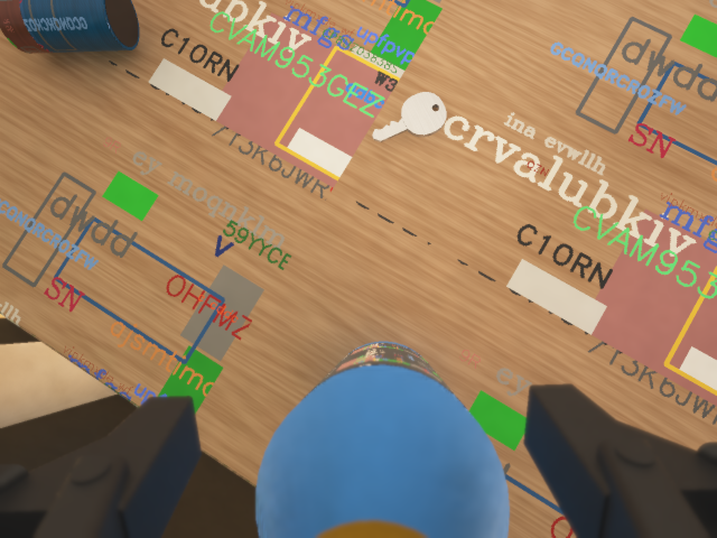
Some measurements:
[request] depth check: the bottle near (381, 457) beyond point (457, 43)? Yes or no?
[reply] No
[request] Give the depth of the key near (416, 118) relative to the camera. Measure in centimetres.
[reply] Around 23.2 centimeters
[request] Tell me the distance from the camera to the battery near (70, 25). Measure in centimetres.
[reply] Around 22.5 centimeters
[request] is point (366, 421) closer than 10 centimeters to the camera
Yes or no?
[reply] Yes
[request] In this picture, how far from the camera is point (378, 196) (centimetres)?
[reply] Around 23.2 centimeters
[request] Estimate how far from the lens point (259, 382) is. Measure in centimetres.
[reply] Around 22.6 centimeters
